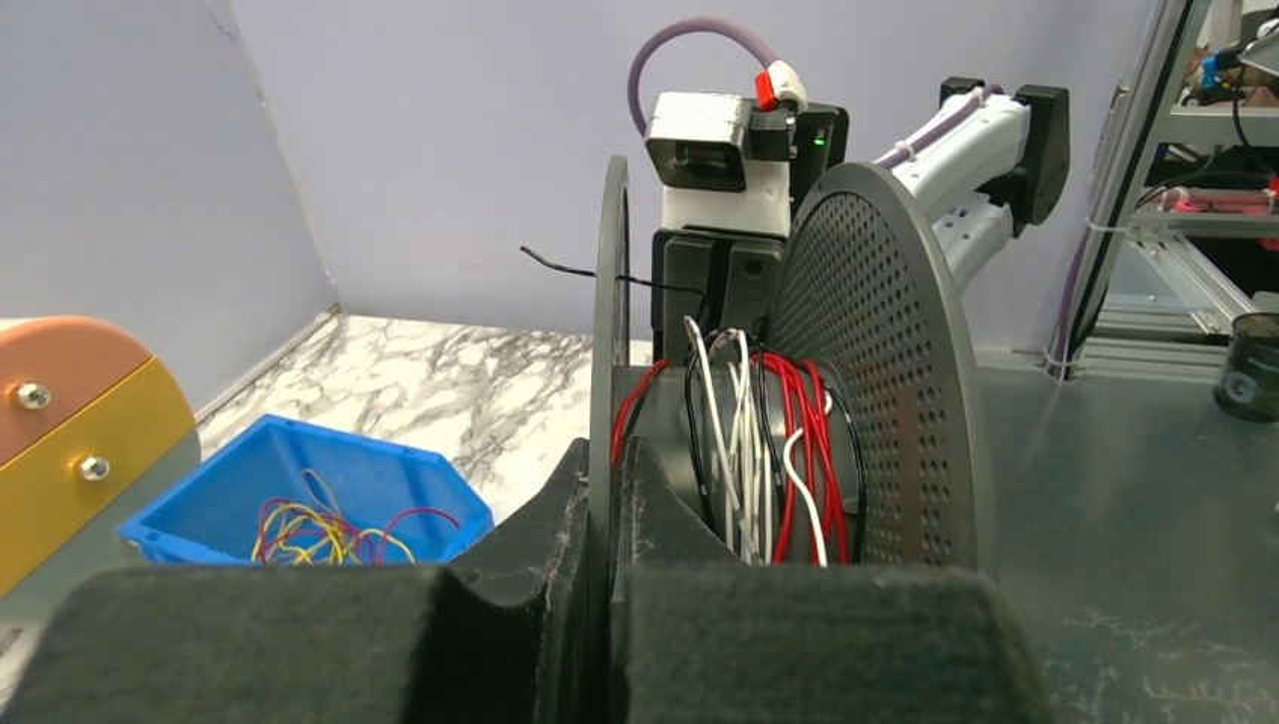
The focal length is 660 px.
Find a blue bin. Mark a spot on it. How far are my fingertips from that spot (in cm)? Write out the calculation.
Where the fingertips would meet: pixel (613, 452), depth ≈ 14.9 cm
Blue bin: pixel (388, 478), depth ≈ 58.1 cm
Forward = object depth − fingertip depth = 58.1 − 14.9 = 43.2 cm
Right of the fingertips ≈ -22.2 cm
Down from the fingertips ≈ 7.8 cm
Distance = √(forward² + right² + down²) = √(43.2² + (-22.2)² + 7.8²) = 49.2 cm
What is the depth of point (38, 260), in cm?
64.4
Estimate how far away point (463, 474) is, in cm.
69.5
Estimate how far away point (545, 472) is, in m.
0.69
